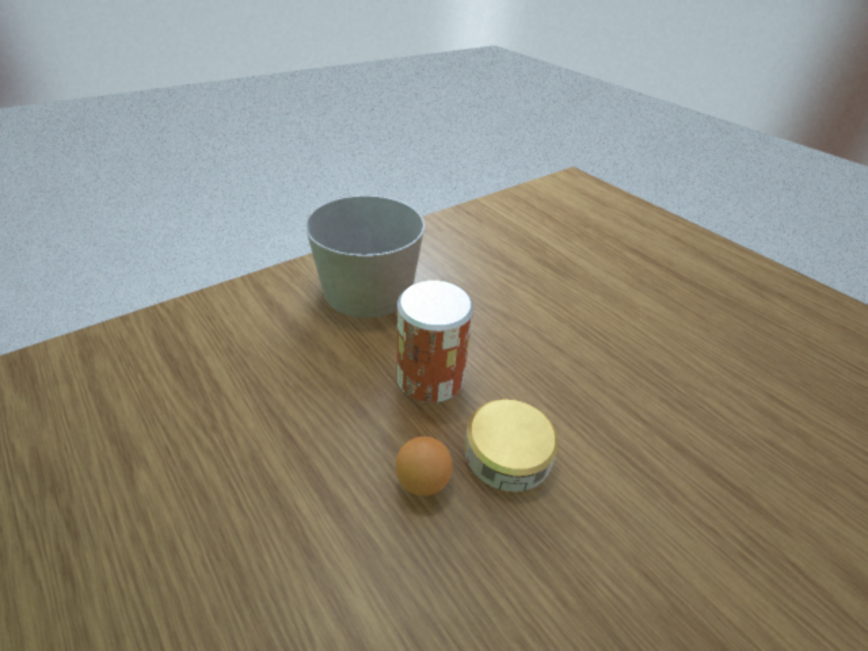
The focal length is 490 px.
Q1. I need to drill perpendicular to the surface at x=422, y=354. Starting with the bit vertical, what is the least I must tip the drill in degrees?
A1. 90

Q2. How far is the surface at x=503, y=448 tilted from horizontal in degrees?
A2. 0

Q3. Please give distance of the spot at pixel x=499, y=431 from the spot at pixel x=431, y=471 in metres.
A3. 0.08

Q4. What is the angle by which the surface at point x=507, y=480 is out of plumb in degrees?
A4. 1

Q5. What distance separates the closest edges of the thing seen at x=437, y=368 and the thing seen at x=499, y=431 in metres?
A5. 0.04

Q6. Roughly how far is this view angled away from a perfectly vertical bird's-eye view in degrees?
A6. 49

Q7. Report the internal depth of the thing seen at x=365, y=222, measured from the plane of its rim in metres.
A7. 0.10

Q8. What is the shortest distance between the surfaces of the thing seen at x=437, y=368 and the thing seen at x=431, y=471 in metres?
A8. 0.06

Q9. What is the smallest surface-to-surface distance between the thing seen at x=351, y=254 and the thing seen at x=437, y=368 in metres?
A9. 0.07

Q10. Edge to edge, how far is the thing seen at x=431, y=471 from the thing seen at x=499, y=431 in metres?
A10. 0.02

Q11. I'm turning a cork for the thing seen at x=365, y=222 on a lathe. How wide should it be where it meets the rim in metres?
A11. 0.14

